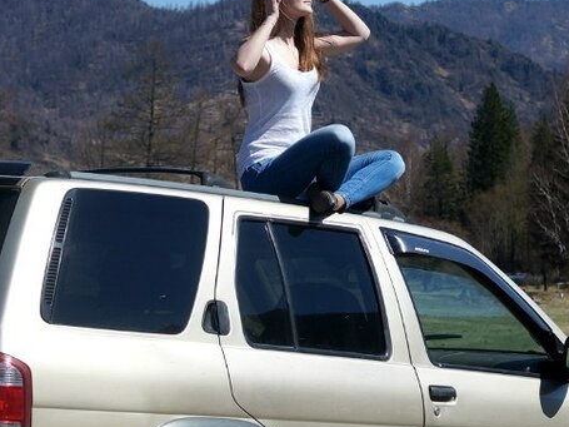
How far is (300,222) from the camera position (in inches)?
247

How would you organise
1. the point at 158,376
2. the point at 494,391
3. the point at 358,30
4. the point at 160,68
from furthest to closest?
the point at 160,68, the point at 358,30, the point at 494,391, the point at 158,376

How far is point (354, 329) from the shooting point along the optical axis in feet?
20.5

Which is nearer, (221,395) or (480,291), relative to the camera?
(221,395)

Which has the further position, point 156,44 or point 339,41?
point 156,44

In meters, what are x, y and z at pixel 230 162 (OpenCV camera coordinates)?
(-2.63, -2.50, 73.98)

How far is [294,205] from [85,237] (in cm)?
115

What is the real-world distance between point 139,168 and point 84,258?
53.5 inches

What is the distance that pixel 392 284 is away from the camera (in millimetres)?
6480

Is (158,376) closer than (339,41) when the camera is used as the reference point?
Yes

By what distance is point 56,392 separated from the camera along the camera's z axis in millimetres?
5049

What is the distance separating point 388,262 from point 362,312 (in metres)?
0.32

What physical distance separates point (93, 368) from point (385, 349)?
156cm

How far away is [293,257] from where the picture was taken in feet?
20.2

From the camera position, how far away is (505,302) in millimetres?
7028

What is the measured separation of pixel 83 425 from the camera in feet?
16.8

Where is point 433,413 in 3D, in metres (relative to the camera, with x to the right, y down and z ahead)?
(0.62, 0.84, 6.34)

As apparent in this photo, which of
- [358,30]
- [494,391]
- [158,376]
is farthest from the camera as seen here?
[358,30]

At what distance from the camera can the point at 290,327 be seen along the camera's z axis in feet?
19.6

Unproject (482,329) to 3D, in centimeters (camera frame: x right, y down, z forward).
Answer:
(89, 53, 688)

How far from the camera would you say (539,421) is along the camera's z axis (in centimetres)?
684

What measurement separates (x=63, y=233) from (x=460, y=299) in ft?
7.08

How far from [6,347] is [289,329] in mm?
1340
